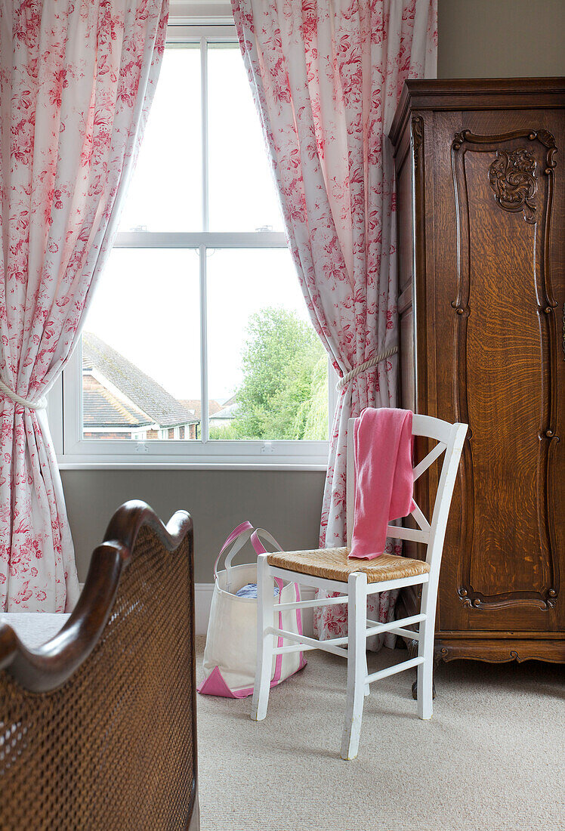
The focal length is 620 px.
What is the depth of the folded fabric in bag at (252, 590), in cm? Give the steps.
Endpoints: (237, 590), (280, 590)
Real size ~ 16.3 cm
Size in pixels = 280 - 237 = 43 px
Depth = focal length * real size / size in pixels = 620 * 16.3 / 43 = 235.0 cm
